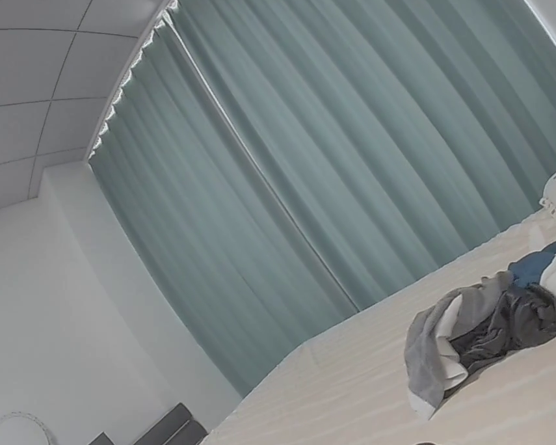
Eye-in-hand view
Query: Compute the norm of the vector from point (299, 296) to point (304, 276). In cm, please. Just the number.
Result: 16
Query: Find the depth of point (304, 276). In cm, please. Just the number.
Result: 222
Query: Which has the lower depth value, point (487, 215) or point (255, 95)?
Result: point (487, 215)
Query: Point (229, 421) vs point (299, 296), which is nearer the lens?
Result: point (229, 421)
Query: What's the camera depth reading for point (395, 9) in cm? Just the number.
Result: 155
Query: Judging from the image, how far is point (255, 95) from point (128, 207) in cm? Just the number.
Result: 169
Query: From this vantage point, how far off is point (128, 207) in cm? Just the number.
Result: 316
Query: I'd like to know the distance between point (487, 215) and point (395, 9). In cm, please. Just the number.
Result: 117
